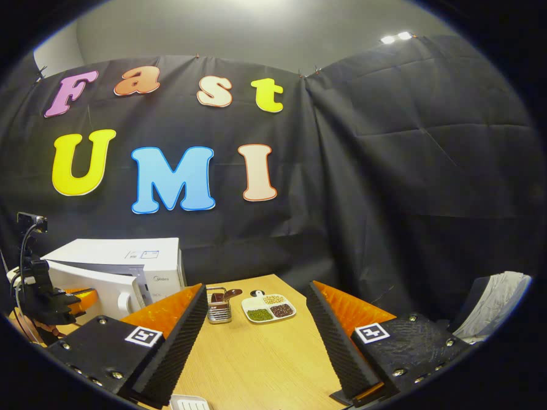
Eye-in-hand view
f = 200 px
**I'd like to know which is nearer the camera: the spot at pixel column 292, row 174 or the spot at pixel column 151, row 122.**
the spot at pixel column 151, row 122

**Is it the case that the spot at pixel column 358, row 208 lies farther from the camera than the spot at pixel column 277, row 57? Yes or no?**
no

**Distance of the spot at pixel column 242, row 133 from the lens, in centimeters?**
~85.2 cm

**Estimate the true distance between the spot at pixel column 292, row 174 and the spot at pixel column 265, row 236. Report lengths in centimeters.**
~36.2 cm

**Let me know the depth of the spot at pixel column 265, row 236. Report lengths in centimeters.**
~88.3 cm

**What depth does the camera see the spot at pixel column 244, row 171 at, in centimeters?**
~85.2 cm

